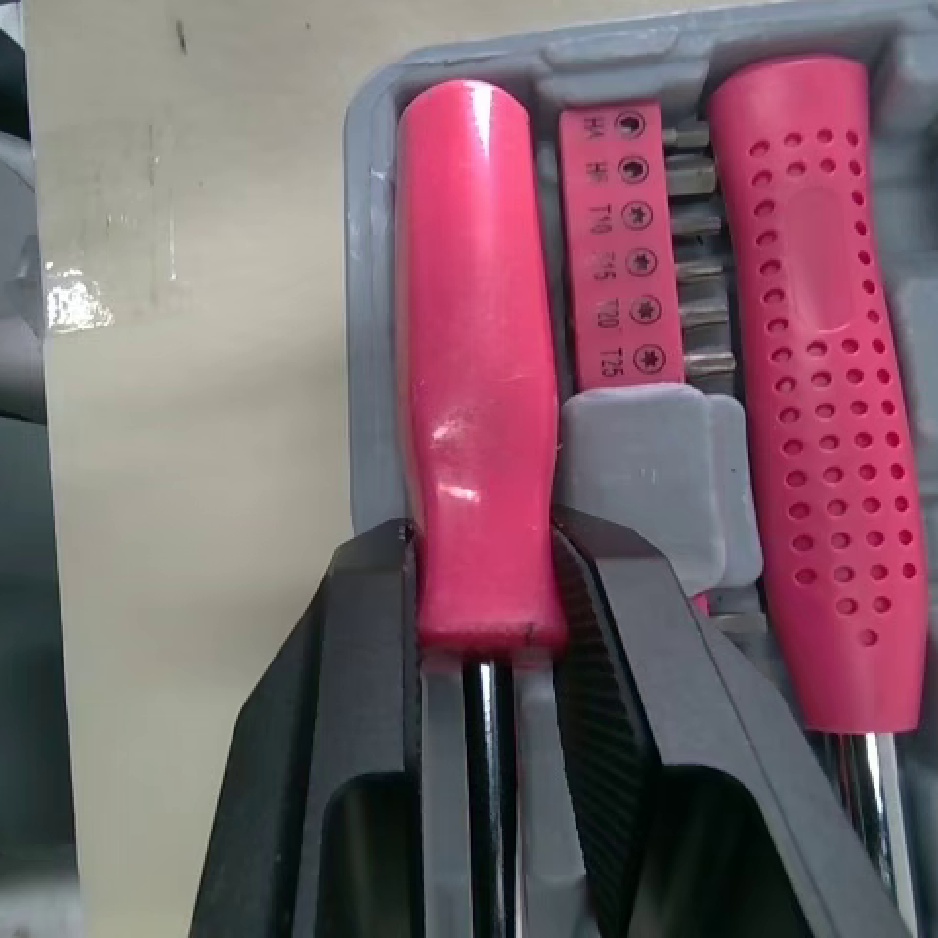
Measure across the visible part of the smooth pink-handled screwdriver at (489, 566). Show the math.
Physical size ≈ 10.0 cm
Edges: (453, 83), (513, 868)
Apparent size = sqrt((513 - 453)^2 + (868 - 83)^2) = 787 px
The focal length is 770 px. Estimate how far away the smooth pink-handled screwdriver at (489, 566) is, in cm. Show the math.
Depth = focal length * physical size / apparent size = 770 * 10.0 / 787 = 9.8 cm
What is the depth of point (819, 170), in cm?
11.5
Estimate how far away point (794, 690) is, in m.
0.111
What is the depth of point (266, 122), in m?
0.150
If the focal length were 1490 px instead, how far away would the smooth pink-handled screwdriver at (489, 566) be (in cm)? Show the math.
Depth = focal length * physical size / apparent size = 1490 * 10.0 / 787 = 18.9 cm
